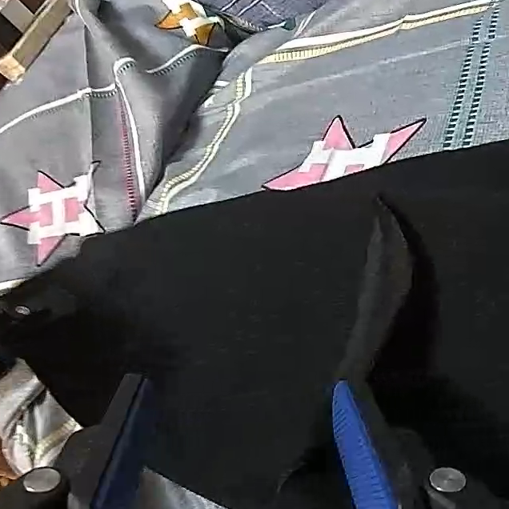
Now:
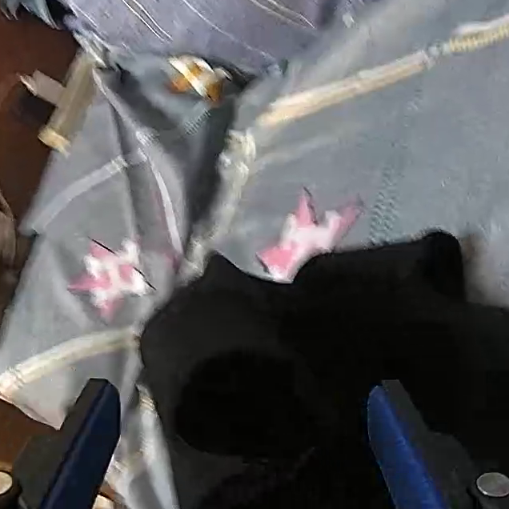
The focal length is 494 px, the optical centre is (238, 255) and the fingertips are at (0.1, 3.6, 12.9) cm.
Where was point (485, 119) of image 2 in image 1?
out of view
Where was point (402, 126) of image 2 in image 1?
[473, 53]
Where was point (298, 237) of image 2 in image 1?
[329, 160]
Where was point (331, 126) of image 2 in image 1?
[365, 62]
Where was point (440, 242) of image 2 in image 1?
out of view
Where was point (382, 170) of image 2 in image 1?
[453, 90]
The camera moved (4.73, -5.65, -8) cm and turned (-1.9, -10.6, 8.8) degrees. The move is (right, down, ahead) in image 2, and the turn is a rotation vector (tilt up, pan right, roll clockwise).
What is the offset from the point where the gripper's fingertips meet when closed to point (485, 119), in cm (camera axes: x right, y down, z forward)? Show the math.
Same point in image 1: out of view, so can't triangulate
Estimated depth: about 22.1 cm
Right of the camera: about 12.5 cm
Down from the camera: about -6.9 cm
From the fingertips = (right, down, depth) - fingertips = (12.5, -6.9, 22.1) - (0.1, 3.6, 12.9) = (12.4, -10.5, 9.2) cm
Between the fingers? no
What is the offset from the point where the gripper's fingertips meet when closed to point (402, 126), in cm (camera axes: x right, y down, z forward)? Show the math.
Same point in image 1: (473, 53)
Lens distortion: too large to triangulate
Estimated depth: about 28.1 cm
Right of the camera: about 10.0 cm
Down from the camera: about -7.9 cm
From the fingertips = (right, down, depth) - fingertips = (10.0, -7.9, 28.1) - (0.1, 3.6, 12.9) = (9.9, -11.5, 15.2) cm
Between the fingers? no
